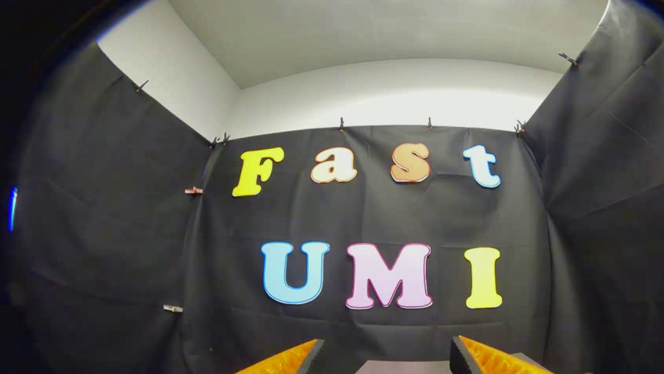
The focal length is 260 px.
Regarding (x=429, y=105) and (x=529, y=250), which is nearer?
(x=529, y=250)

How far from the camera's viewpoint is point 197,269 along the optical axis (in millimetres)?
1168

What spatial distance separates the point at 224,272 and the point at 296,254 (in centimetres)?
40.2

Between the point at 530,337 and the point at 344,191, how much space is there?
115.7 centimetres

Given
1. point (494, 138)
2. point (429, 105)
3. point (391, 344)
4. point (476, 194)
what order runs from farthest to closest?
point (429, 105) → point (494, 138) → point (476, 194) → point (391, 344)

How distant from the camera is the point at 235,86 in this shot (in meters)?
2.450

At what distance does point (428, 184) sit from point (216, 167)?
1.264m

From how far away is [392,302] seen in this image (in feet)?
2.955

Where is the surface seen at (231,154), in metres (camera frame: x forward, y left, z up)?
(1.570, 0.655, 0.264)

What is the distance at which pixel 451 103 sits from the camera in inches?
60.91

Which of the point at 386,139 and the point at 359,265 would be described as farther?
the point at 386,139

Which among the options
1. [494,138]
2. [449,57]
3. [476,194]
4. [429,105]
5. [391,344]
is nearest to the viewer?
[391,344]

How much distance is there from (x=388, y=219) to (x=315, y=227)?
0.337m

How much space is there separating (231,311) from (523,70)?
3044 mm

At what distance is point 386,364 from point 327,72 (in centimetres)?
241.8

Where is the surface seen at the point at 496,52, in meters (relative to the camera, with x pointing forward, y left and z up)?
(1.695, -1.335, 1.533)

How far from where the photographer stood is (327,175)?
1310 mm

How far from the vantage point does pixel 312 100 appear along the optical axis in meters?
1.931

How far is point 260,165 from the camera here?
4.758 feet

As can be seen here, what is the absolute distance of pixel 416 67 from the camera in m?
1.908

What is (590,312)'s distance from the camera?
0.458 metres

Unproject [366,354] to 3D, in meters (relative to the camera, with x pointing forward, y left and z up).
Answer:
(0.799, -0.104, -0.743)

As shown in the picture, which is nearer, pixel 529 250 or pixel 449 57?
pixel 529 250
